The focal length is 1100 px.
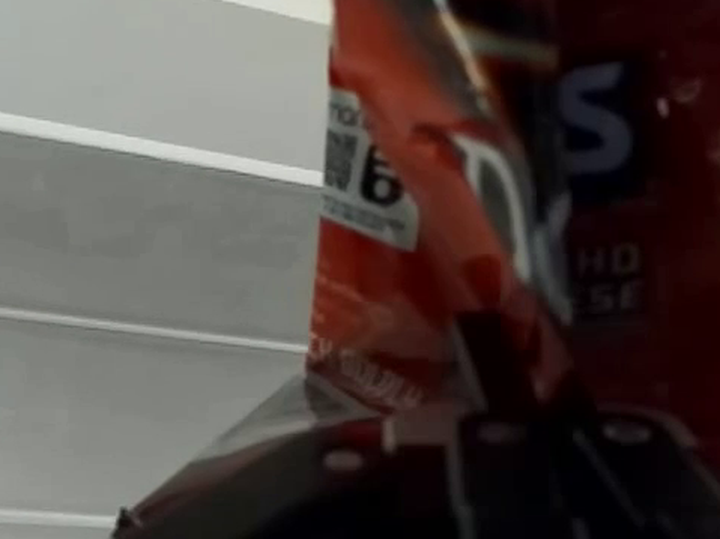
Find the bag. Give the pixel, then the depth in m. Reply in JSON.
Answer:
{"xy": [659, 99], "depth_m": 0.131}

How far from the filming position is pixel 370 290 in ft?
0.48

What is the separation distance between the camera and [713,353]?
136 mm

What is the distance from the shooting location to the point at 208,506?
0.11 m

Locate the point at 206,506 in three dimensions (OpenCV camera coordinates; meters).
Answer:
(-0.016, 0.024, 0.111)

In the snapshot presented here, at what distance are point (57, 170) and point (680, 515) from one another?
1.760ft

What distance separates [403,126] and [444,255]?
0.02m

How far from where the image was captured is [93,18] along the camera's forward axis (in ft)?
2.01

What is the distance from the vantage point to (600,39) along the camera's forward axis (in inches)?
5.10

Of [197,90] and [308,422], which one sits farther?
[197,90]

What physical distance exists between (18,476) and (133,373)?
0.266ft

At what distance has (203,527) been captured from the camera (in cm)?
10.7

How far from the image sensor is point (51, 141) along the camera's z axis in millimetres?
600

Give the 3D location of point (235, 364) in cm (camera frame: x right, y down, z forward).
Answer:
(-7.1, 5.4, 62.2)

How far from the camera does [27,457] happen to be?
556mm

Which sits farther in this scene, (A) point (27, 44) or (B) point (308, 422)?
(A) point (27, 44)

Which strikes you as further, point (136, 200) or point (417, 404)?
point (136, 200)

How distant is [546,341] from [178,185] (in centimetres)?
51.9
